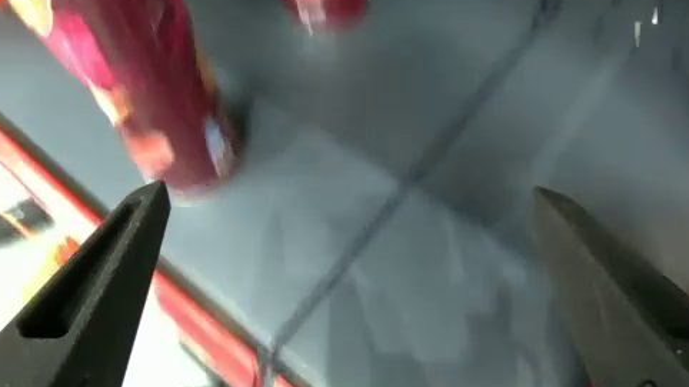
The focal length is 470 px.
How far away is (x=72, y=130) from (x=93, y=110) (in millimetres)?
21

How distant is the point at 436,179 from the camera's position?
299 mm

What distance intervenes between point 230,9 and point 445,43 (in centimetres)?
17.1

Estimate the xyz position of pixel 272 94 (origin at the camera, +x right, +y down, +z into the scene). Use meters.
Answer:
(-0.052, -0.070, 0.333)

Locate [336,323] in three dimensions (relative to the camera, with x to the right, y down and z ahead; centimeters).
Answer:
(-0.5, 7.2, 25.5)

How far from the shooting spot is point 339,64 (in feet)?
1.131

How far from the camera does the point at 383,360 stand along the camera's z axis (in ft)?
0.806

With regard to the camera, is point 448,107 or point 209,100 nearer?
point 209,100

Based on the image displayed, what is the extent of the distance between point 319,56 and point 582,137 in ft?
0.617

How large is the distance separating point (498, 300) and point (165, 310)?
19.7 cm

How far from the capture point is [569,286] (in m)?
0.103

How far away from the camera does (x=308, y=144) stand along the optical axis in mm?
312

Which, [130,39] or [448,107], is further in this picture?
[448,107]

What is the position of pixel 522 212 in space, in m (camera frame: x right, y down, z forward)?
(0.107, 0.011, 0.287)

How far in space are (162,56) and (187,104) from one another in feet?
0.110

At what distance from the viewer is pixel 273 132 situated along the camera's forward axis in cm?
31.8

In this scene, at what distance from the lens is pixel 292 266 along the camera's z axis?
0.890 feet

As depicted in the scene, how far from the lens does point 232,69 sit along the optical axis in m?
0.346

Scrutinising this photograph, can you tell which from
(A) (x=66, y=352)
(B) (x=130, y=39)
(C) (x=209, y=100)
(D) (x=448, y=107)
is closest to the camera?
(A) (x=66, y=352)

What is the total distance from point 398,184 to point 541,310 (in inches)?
4.27

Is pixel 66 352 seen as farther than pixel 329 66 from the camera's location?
No

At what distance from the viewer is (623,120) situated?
0.317 meters

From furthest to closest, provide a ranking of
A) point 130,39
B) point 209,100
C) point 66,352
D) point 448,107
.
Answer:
1. point 448,107
2. point 209,100
3. point 130,39
4. point 66,352
